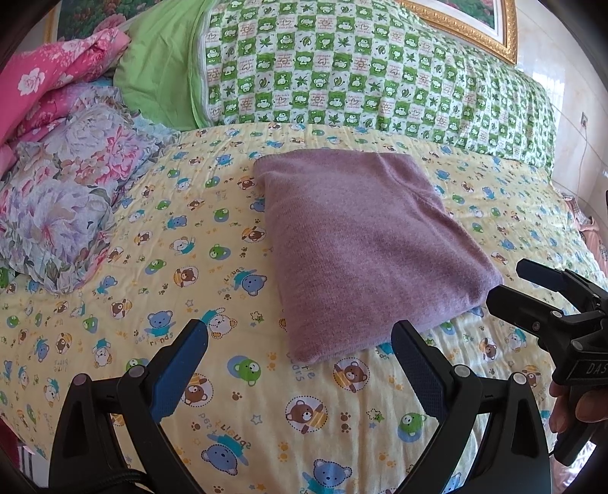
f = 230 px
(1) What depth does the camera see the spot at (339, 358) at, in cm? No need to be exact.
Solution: 18 centimetres
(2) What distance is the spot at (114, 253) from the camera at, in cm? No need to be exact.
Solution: 26 centimetres
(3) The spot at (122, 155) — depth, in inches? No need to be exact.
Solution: 13 inches
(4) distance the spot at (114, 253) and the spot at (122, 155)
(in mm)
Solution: 225 millimetres
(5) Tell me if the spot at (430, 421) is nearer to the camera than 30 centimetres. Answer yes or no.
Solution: Yes
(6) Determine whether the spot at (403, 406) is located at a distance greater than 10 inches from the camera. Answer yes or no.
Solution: No
